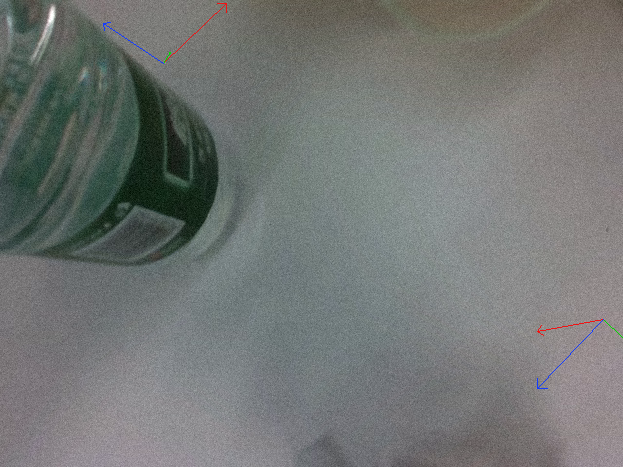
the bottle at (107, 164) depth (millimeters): 128
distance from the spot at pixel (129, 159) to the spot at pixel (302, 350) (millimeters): 98
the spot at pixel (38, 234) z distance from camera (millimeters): 126
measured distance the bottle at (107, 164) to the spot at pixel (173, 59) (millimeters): 112
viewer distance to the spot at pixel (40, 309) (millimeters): 223
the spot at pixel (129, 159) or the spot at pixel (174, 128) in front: spot at pixel (129, 159)
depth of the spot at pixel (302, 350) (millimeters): 205
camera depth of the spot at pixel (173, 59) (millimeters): 227
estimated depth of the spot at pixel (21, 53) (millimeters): 104
